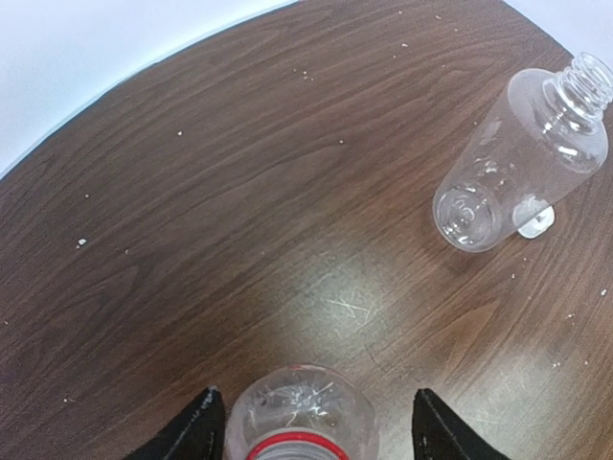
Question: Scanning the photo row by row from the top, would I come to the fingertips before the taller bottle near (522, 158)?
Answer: No.

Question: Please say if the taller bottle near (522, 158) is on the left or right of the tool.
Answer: I'd say right.

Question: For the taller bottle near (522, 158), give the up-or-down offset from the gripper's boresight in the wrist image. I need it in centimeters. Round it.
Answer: Moving 7 centimetres up aligns it.

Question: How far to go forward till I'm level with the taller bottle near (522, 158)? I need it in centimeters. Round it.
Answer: Roughly 8 centimetres.

